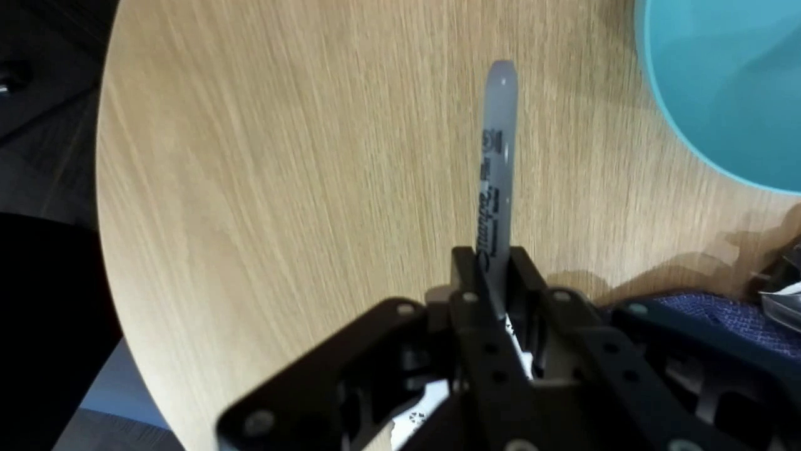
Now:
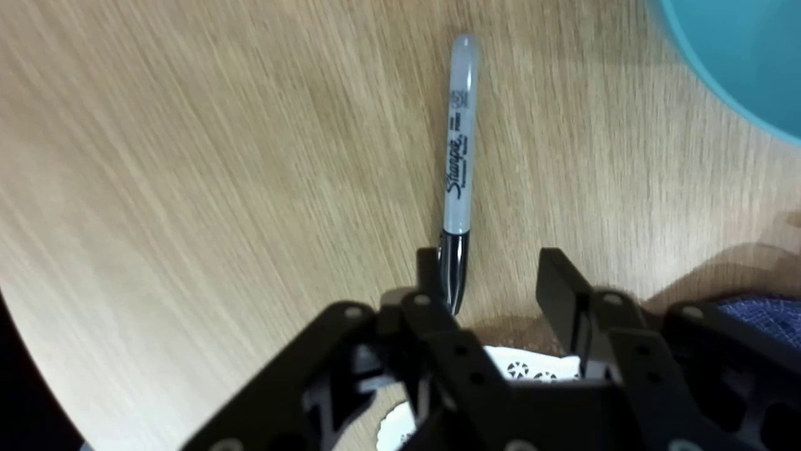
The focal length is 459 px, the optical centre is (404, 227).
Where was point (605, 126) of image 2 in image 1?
[602, 147]
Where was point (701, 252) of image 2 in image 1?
[660, 254]
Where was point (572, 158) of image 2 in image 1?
[574, 168]
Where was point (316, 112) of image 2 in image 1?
[390, 104]
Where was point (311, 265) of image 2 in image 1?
[359, 223]
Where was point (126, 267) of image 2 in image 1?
[209, 203]
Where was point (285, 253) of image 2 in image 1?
[340, 210]
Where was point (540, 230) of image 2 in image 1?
[542, 220]
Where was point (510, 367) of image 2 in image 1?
hidden
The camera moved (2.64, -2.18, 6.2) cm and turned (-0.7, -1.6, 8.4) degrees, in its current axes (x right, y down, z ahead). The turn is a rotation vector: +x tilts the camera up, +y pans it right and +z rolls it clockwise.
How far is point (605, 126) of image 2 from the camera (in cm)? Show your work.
In image 1: (602, 147)
Lens distortion: small
Corrected for the turn = (602, 147) rotated by (0.7, 1.6, -8.4) degrees = (603, 111)
Disparity in y = 111 - 126 = -15 px
Pixels from centre = 111 - 227 = -116 px
Depth = (focal length * move down - pixels from centre * move ahead) / disparity = (459 * (-2.18) - (-116) * 6.2) / (-15) = (-1000.62 - (-719.2)) / (-15) = -281.42 / (-15) = 18.8 cm
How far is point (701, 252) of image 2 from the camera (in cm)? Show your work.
In image 1: (660, 254)
Lens distortion: small
Corrected for the turn = (660, 254) rotated by (0.7, 1.6, -8.4) degrees = (678, 210)
Disparity in y = 210 - 252 = -42 px
Pixels from centre = 210 - 227 = -17 px
Depth = (focal length * move down - pixels from centre * move ahead) / disparity = (459 * (-2.18) - (-17) * 6.2) / (-42) = (-1000.62 - (-105.4)) / (-42) = -895.22 / (-42) = 21.3 cm
